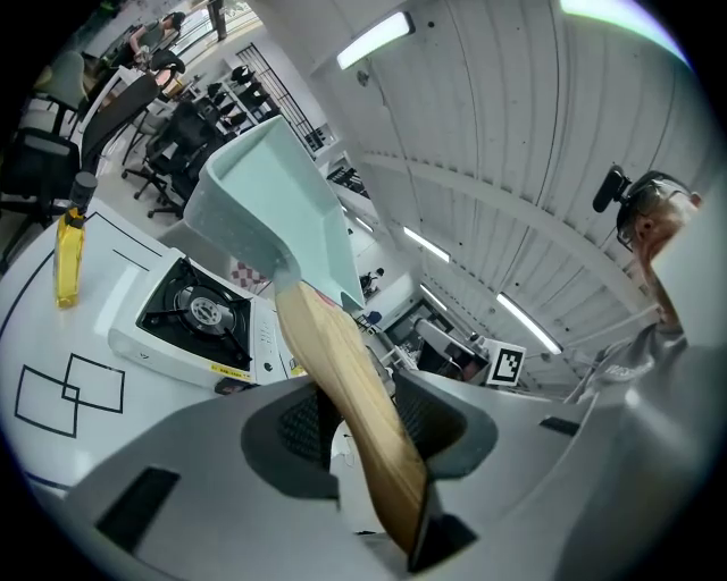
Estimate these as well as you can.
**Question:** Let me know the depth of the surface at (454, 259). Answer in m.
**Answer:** Around 3.35 metres.

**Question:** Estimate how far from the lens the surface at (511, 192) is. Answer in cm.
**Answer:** That's 133 centimetres.

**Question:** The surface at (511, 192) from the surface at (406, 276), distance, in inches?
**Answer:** Around 141 inches.

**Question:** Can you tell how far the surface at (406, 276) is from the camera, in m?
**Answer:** That's 4.83 metres.

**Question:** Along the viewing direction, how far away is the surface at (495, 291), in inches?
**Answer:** I'd estimate 110 inches.

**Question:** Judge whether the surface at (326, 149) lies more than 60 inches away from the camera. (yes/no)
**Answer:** Yes

